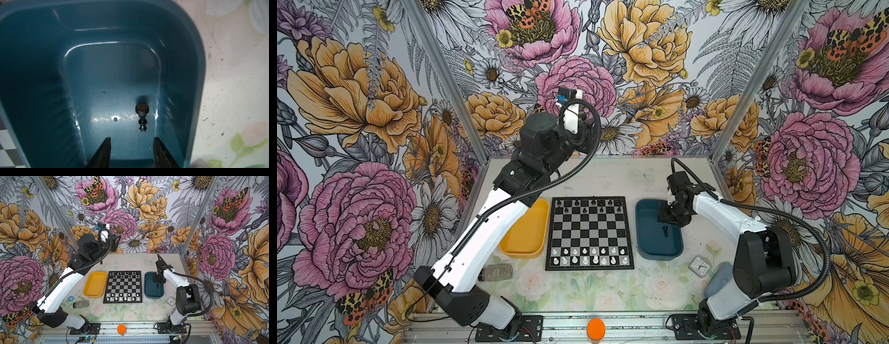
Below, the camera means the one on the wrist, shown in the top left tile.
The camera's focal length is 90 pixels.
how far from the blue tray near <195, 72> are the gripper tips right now 8.1 cm.
